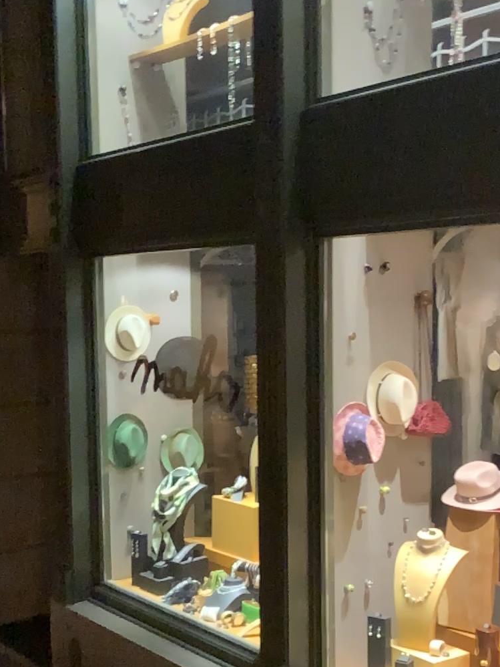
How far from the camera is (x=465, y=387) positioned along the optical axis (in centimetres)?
468

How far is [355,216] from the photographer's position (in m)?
3.95

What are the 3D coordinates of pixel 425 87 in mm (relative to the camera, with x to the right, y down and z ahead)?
(593, -829, 3653)

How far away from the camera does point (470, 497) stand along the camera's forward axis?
445cm

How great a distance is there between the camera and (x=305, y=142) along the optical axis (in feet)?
13.6

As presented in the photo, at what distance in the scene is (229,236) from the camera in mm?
4791

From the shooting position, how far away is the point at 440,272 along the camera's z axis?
182 inches

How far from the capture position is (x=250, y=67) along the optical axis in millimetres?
4235

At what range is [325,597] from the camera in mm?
4374

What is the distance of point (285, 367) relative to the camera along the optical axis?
4252 millimetres

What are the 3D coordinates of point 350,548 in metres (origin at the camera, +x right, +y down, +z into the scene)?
(0.42, 0.90, 4.45)

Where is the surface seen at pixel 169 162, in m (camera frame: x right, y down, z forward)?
(-0.36, -0.78, 4.94)
